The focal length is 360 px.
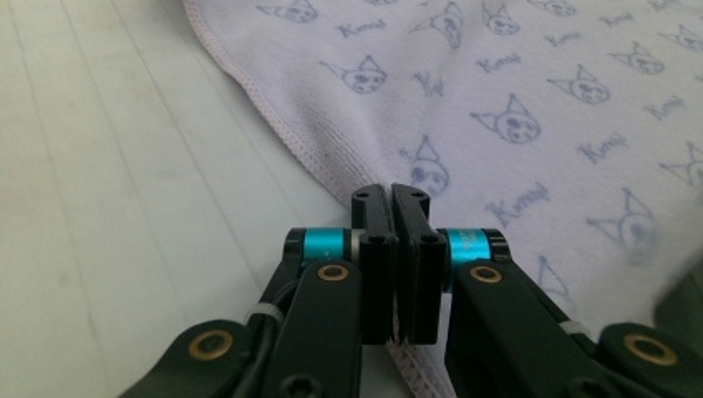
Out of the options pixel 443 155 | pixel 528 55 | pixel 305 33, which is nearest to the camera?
pixel 443 155

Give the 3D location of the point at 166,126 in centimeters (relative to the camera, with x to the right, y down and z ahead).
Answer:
(-6.8, -2.6, 13.1)

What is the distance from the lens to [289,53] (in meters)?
0.173

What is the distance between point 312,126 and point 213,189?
46 mm

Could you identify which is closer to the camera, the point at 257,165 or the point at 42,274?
the point at 42,274

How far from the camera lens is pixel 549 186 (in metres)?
0.157

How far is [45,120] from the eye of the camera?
126 mm

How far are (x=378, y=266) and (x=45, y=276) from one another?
3.55 inches

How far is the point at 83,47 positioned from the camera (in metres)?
0.151

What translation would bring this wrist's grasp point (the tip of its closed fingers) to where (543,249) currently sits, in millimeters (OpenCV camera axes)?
(57, 10, 11)

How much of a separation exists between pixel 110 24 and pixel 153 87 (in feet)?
0.164

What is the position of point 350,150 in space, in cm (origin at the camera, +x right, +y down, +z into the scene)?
(0.0, -1.8, 13.2)

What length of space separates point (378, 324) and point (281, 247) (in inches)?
1.66

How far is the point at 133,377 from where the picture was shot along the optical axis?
86 mm

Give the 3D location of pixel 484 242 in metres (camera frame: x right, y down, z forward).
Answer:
(0.031, 0.010, 0.085)

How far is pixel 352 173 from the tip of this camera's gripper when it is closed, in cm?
2.2

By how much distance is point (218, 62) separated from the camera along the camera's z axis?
0.499 feet

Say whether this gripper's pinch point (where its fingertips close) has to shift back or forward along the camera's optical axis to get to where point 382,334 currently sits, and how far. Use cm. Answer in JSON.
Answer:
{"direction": "back", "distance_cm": 3.2}

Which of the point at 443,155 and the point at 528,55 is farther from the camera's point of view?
the point at 528,55

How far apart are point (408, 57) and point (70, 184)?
156 millimetres

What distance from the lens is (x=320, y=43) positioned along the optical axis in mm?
184

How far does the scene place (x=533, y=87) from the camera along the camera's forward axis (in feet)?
0.649

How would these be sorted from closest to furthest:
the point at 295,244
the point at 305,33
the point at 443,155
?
1. the point at 295,244
2. the point at 443,155
3. the point at 305,33

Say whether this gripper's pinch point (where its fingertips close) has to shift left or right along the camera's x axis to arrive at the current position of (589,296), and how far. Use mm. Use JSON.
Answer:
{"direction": "right", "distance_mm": 65}

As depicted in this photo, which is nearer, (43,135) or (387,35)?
(43,135)

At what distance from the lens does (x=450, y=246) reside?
83mm

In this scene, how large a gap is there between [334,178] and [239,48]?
0.088m
